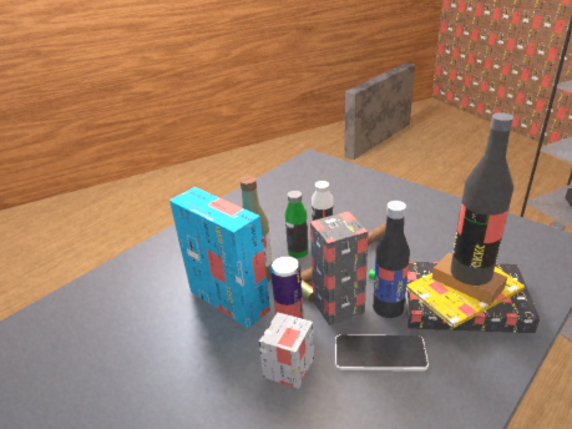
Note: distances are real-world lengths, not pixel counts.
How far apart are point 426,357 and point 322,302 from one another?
0.211 metres

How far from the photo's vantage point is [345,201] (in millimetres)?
1274

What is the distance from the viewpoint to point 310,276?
0.998 metres

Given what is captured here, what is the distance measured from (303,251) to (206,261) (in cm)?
25.5

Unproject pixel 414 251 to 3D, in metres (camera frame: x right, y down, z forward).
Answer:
(0.287, 0.083, 1.077)

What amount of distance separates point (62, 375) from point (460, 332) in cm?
70.6

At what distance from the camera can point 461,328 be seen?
2.844 feet

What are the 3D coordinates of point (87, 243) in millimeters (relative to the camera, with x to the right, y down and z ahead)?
(-1037, 156, 2589)

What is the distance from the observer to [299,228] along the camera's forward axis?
104.1cm

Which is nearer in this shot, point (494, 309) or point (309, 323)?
point (309, 323)

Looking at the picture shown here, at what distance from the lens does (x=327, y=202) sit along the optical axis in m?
1.100

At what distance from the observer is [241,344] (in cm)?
87.7

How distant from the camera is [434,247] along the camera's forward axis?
42.65 inches

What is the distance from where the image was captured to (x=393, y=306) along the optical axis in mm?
891

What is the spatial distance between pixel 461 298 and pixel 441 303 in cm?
4.1

